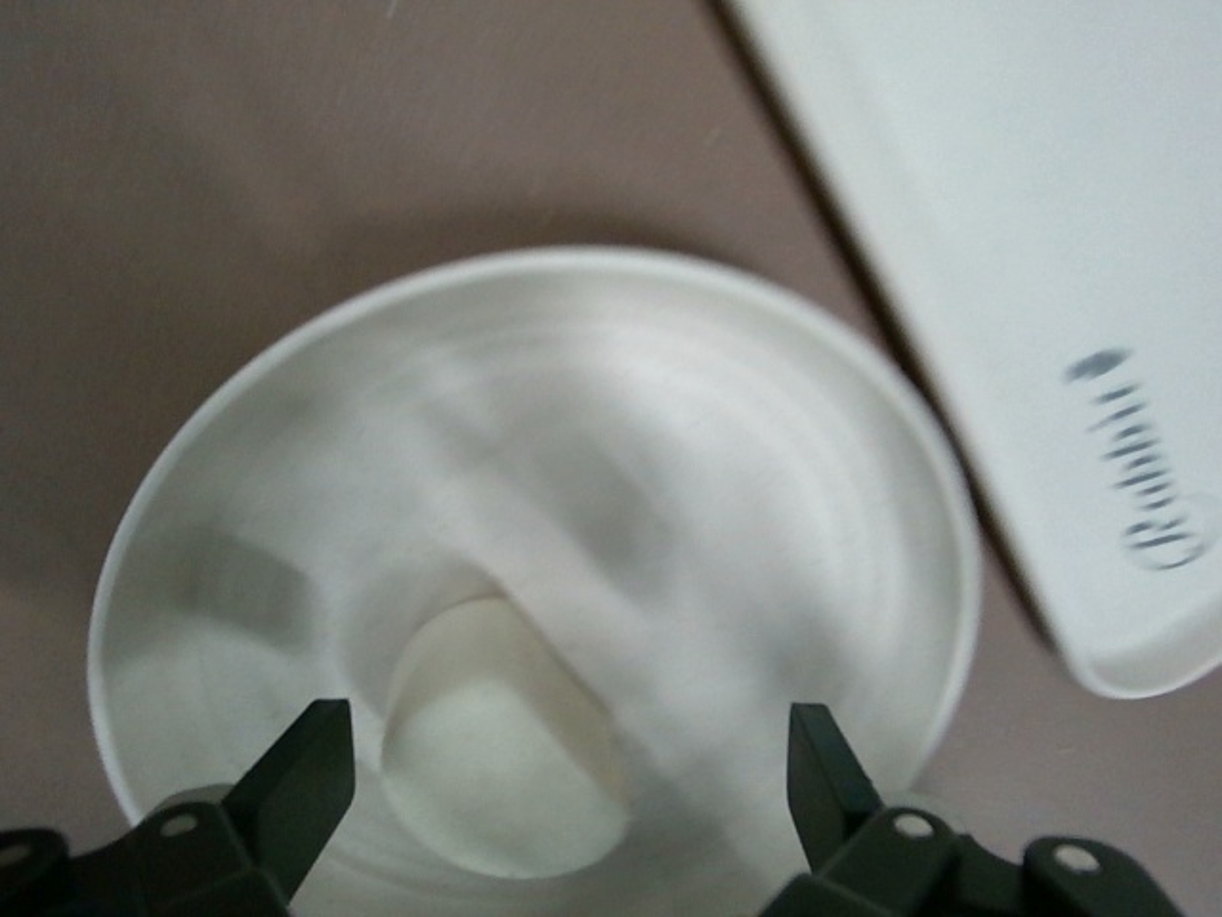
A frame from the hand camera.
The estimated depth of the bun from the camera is 6.2 inches.
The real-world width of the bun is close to 2.6 inches.
